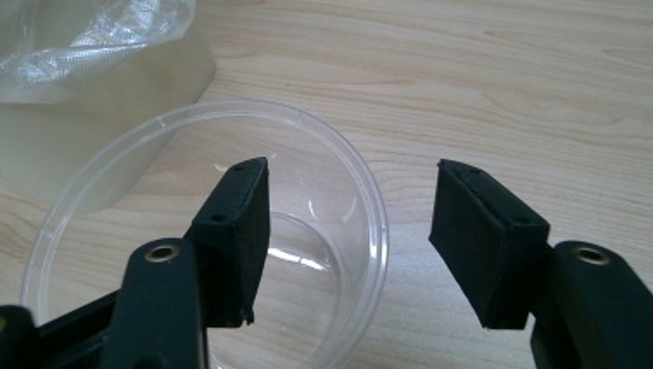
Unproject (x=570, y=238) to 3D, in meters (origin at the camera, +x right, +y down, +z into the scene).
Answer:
(0.119, 0.026, 0.184)

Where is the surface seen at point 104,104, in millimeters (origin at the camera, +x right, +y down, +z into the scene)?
(-106, -38, 176)

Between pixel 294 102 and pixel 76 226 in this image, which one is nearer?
pixel 76 226

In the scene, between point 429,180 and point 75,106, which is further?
point 429,180

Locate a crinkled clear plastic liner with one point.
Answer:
(78,19)

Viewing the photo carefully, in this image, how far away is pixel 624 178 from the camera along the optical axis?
19.9 cm

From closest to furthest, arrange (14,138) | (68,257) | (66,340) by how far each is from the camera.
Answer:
(66,340), (14,138), (68,257)

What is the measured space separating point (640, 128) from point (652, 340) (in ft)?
0.72

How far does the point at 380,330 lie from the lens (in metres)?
0.17

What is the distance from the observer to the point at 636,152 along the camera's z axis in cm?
20.7

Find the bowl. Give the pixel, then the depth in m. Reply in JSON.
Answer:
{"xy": [318, 219], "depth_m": 0.198}

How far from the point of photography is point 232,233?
0.243ft

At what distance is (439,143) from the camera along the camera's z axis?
0.22 metres

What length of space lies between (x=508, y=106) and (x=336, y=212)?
12.8 cm

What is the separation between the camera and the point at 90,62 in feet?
0.46

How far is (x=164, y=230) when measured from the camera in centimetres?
20.0

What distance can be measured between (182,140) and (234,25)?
11.6 cm

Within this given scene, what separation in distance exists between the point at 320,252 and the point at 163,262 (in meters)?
0.12

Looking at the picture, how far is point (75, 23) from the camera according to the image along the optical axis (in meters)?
0.14
